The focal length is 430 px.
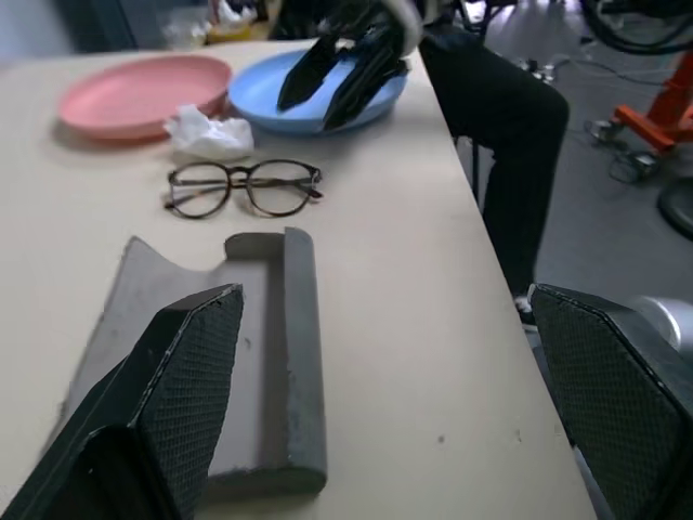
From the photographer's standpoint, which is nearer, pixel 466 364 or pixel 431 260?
pixel 466 364

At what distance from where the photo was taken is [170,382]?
0.07m

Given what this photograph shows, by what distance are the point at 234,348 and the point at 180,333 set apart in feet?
0.09

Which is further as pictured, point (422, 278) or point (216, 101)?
point (216, 101)

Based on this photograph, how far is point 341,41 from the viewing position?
37.5 cm

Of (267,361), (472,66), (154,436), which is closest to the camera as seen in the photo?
(154,436)

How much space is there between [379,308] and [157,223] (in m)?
0.20

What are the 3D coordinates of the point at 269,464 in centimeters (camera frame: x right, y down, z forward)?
(-3.1, 8.1, 17.0)

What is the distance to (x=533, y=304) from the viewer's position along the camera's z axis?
0.10 metres

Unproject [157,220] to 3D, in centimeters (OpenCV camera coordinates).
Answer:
(-15.1, -3.3, 34.3)

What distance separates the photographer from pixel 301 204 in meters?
0.34

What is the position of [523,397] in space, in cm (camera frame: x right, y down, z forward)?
(9.0, 6.9, 21.6)

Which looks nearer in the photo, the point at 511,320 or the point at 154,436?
the point at 154,436

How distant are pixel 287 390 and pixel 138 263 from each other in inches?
5.27

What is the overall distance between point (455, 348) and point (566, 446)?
7.0cm

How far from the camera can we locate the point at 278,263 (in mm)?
284

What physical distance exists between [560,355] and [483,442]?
0.13 metres

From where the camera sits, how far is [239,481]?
17.4cm

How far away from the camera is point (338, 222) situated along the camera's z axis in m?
0.33

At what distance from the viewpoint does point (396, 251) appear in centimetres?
29.9

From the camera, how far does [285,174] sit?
0.38m

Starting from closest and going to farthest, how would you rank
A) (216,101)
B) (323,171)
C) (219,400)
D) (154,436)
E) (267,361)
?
(154,436)
(219,400)
(267,361)
(323,171)
(216,101)

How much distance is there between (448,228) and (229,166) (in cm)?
21.0
